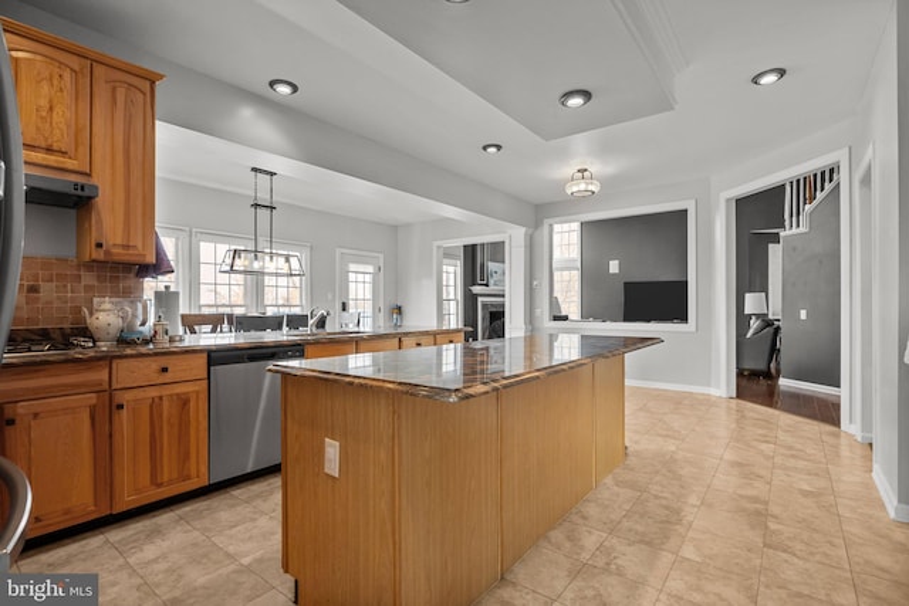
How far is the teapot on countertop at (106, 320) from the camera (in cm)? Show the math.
Edge pixels: (82, 312), (132, 312)
Physical span ≈ 27.0 cm
Span in the image = 132 - 82 = 50 px
Focal length ≈ 460 px
Depth = focal length · physical span / span in the image = 460 · 27.0 / 50 = 248.4 cm
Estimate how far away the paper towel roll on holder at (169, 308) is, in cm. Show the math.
Edge pixels: (168, 286), (170, 336)
Physical span ≈ 32.2 cm
Span in the image = √((170 - 168)² + (336 - 286)²) = 50 px
Depth = focal length · physical span / span in the image = 460 · 32.2 / 50 = 296.2 cm
